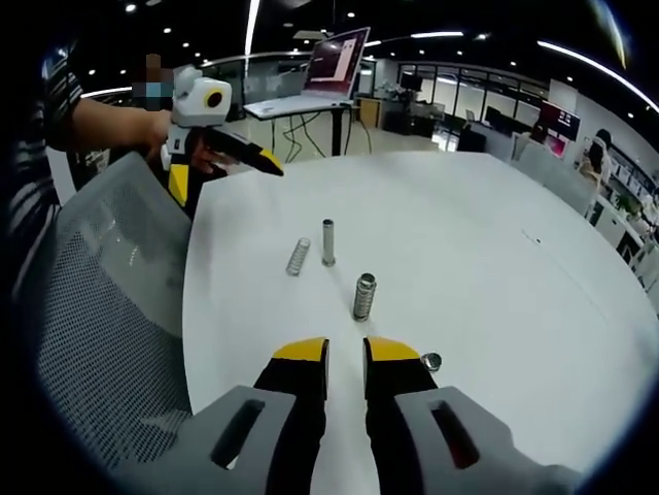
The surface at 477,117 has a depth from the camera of 365.5 cm.
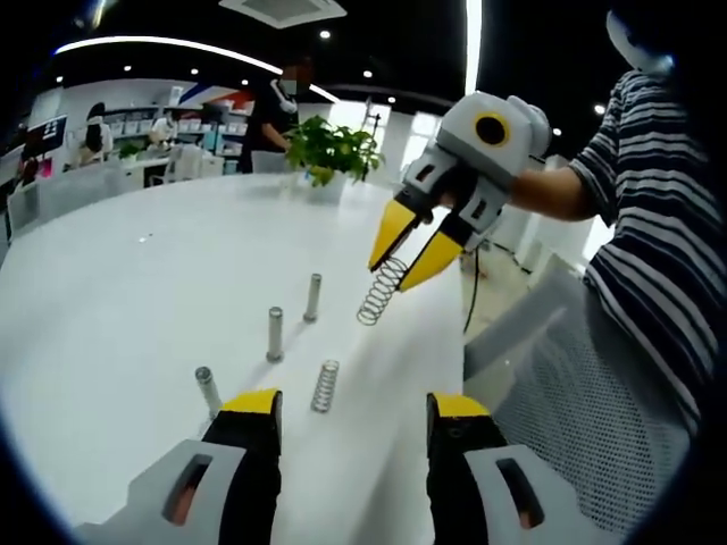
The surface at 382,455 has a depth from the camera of 15.0 cm.
